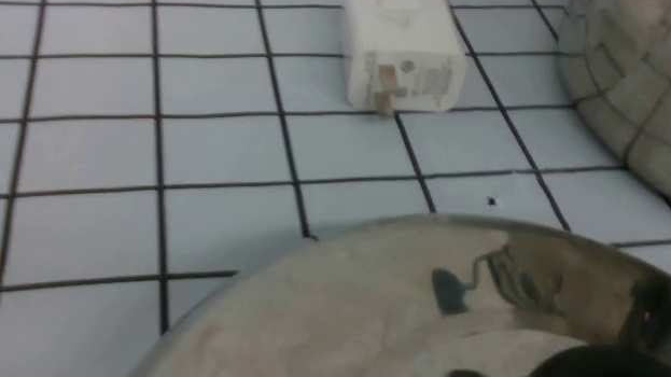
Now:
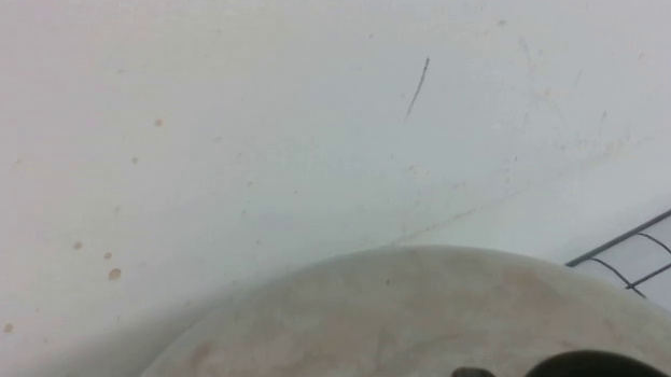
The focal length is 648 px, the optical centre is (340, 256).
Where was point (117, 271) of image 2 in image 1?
out of view
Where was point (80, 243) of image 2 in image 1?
out of view
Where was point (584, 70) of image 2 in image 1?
out of view
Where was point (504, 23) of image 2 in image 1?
out of view
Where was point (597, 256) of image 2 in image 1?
out of view
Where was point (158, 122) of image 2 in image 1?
out of view
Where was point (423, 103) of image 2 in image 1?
out of view
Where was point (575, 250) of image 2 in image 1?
out of view
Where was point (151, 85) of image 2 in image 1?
out of view
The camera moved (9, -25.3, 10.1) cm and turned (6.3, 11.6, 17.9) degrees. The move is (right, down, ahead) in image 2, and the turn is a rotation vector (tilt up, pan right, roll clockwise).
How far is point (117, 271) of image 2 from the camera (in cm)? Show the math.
In image 1: out of view, so can't triangulate
Depth: about 27.4 cm
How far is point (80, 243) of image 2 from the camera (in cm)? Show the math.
In image 1: out of view, so can't triangulate
Depth: about 25.7 cm
